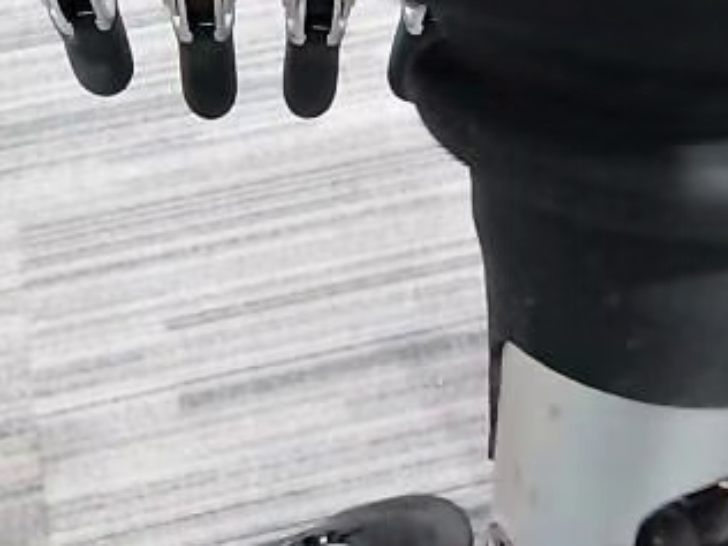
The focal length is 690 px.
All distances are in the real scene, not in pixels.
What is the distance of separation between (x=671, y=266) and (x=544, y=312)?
0.045 ft

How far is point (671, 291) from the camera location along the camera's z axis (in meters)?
0.07

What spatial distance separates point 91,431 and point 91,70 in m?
0.46

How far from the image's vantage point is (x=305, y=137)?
0.68m

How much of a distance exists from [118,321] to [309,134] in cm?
25.8

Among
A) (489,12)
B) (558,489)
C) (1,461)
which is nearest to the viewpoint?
(489,12)

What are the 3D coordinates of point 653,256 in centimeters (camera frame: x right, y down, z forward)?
(2.6, -0.1, 6.8)

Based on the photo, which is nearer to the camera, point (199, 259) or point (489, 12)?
point (489, 12)

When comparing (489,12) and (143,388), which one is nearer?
(489,12)

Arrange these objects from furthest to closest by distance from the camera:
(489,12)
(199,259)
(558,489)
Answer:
1. (199,259)
2. (558,489)
3. (489,12)

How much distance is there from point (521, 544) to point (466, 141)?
0.06 metres

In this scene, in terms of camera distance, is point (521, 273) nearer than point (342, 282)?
Yes

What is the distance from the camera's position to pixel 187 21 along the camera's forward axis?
0.17 metres

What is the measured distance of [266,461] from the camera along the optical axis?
55.9cm

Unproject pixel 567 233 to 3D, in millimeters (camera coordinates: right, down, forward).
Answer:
(19, -4, 71)

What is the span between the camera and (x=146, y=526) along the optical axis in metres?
0.53

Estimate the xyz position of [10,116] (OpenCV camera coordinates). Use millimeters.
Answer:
(-357, -159, 666)

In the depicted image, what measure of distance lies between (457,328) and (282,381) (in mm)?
158

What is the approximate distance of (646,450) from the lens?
81 mm

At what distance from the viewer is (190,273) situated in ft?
2.02

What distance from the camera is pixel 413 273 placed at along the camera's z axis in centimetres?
63.3

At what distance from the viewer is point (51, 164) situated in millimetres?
649
